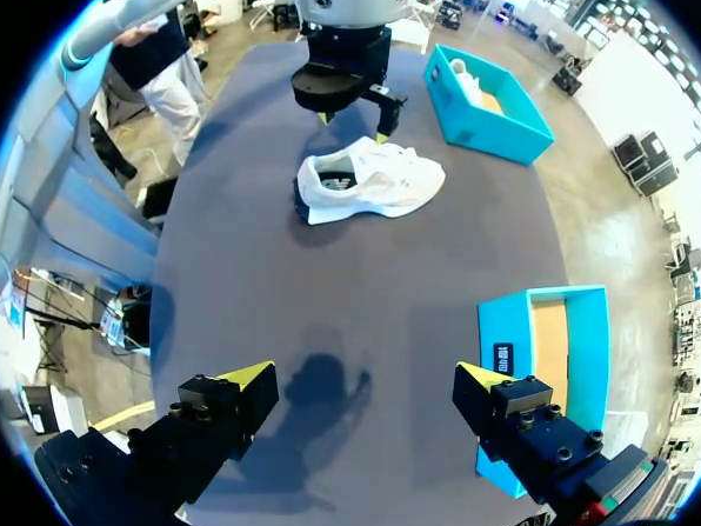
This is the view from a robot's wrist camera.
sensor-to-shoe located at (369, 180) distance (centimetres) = 37
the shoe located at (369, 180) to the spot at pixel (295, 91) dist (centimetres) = 19
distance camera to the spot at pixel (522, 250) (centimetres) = 48
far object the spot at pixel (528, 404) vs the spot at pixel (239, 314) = spot at pixel (239, 314)
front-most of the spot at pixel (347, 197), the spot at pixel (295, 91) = spot at pixel (295, 91)
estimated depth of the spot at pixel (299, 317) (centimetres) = 40
